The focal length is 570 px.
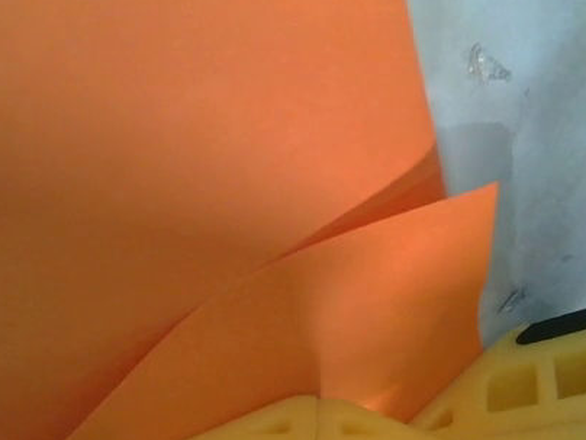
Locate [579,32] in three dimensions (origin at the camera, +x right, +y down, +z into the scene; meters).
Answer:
(0.055, -0.036, 0.107)

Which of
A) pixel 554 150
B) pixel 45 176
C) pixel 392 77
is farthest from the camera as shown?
pixel 554 150

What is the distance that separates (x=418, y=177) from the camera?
0.09 metres

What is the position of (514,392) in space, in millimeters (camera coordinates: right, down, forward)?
(39, 30, 98)

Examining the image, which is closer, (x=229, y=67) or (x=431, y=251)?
(x=229, y=67)

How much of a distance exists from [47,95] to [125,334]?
0.099 feet

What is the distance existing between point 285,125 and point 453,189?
3.8cm

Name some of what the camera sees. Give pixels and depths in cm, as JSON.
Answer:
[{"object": "paper", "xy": [118, 127], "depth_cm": 6.3}]

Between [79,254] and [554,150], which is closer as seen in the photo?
[79,254]

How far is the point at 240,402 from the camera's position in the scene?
83mm

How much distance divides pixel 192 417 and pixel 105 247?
0.092 feet

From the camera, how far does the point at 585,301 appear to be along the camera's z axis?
0.14 meters

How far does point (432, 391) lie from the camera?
10.8 centimetres

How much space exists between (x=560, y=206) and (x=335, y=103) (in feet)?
0.23

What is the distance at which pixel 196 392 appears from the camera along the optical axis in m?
0.08

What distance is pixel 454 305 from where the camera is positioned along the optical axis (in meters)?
0.10

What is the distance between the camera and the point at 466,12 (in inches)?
3.49

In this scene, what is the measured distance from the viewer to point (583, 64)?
0.11 meters
